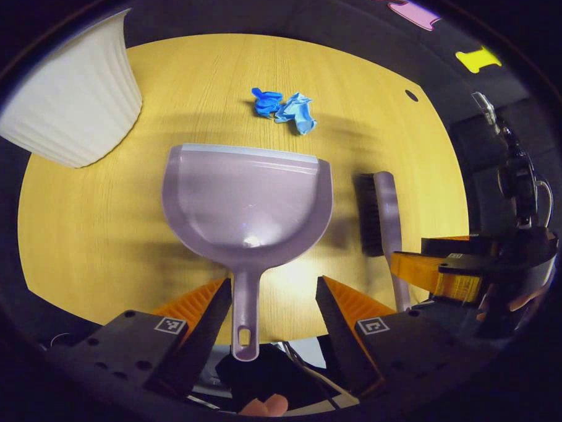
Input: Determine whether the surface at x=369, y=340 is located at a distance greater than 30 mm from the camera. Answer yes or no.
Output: yes
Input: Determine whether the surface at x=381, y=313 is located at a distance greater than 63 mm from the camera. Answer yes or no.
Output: yes
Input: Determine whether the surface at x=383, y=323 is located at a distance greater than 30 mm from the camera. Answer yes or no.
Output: yes
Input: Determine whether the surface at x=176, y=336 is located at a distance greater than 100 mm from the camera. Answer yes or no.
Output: no
